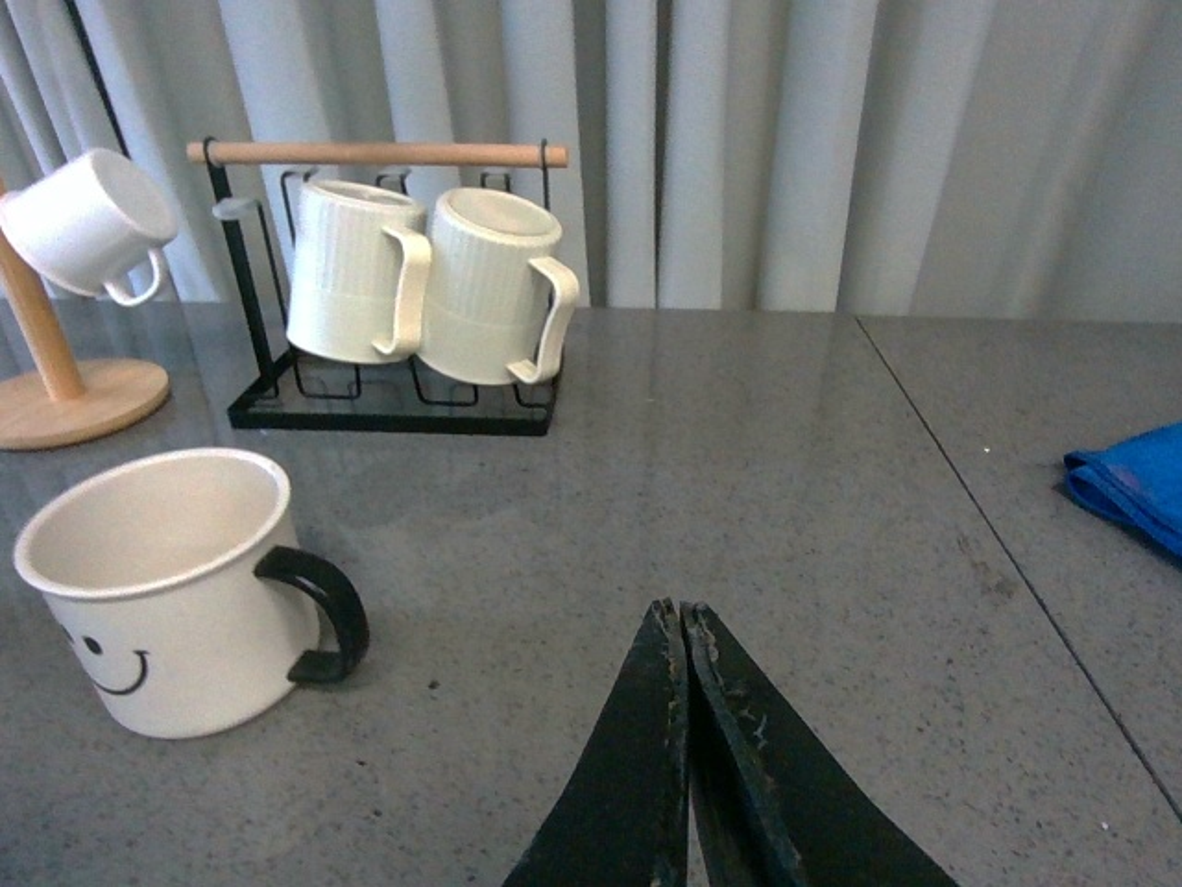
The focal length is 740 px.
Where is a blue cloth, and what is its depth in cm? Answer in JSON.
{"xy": [1131, 485], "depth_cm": 41.5}
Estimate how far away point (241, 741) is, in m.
0.299
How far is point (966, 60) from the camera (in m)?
0.603
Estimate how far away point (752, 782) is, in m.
0.066
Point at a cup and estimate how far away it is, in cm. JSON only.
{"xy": [163, 592], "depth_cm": 25.2}
